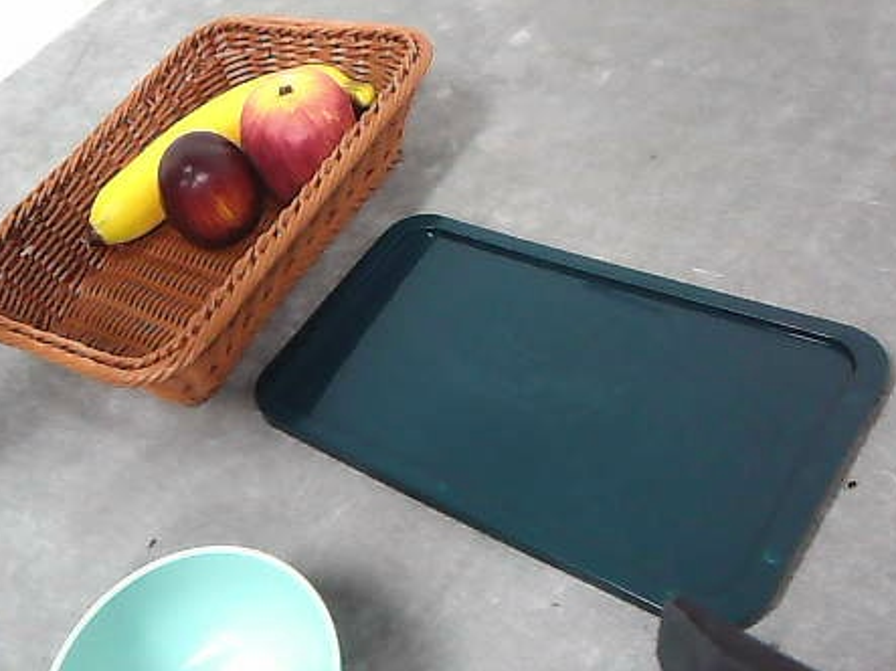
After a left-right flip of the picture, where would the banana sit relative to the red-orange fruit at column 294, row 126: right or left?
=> right
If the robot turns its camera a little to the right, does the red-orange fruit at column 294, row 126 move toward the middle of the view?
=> no
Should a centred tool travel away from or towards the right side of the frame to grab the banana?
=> away from
